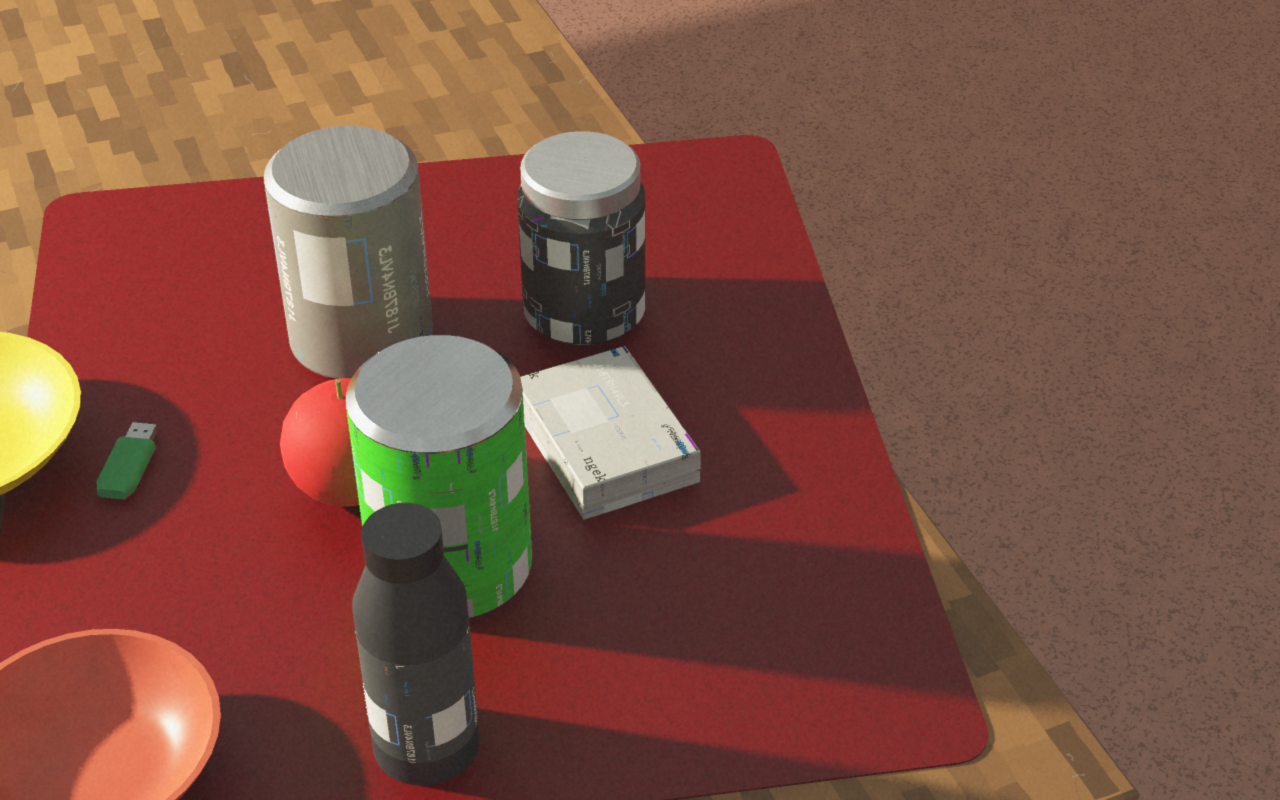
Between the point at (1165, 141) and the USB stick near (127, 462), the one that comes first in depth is the USB stick near (127, 462).
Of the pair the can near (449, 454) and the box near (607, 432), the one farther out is the box.
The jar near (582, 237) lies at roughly 37.2 inches from the camera.
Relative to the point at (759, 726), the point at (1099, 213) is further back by 62.7 inches.
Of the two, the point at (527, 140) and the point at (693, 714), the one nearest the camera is the point at (693, 714).
